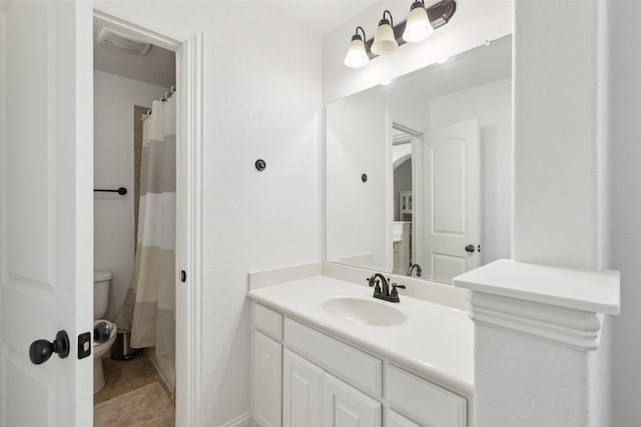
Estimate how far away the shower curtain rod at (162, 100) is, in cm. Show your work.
Opposite edges: (141, 119), (176, 87)
True span ≈ 32.3 cm
Apparent span = sqrt((176 - 141)^2 + (119 - 87)^2) = 47 px
Focal length ≈ 280 px
Depth = focal length * true span / apparent span = 280 * 32.3 / 47 = 192.4 cm
